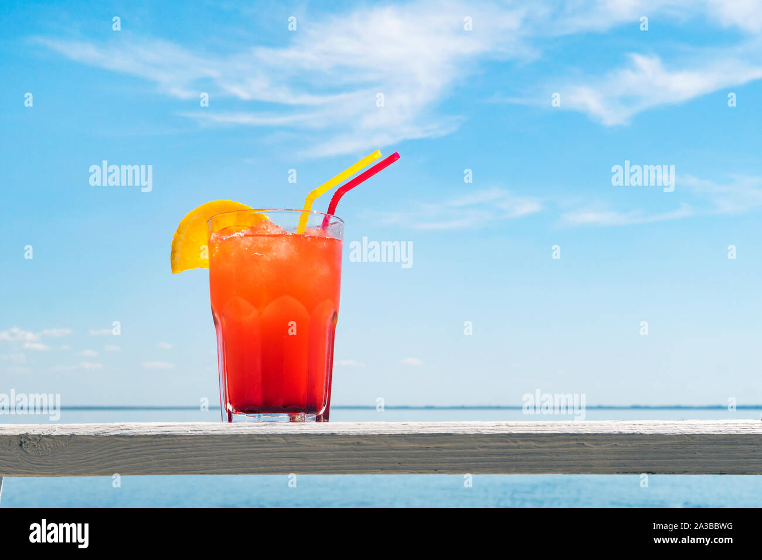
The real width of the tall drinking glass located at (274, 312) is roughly 0.087 m.
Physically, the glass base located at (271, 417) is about 0.060 m in length.
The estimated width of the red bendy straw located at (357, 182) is 0.005 m.
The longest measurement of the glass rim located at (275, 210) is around 0.093 m.
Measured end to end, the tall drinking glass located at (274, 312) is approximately 0.146 m.
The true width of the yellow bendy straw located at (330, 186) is 0.006 m.
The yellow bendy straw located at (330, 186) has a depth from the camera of 0.640 m.
